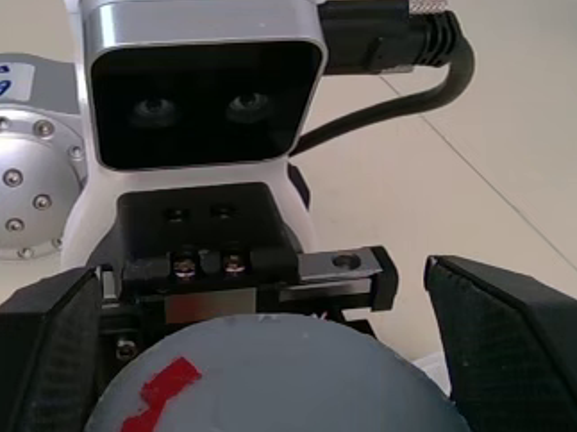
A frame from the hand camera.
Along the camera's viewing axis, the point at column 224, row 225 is 14.6 cm out.
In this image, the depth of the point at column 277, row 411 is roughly 8.4 cm.
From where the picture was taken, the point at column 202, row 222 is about 14.5 cm away.
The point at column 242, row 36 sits 11.5 cm from the camera.
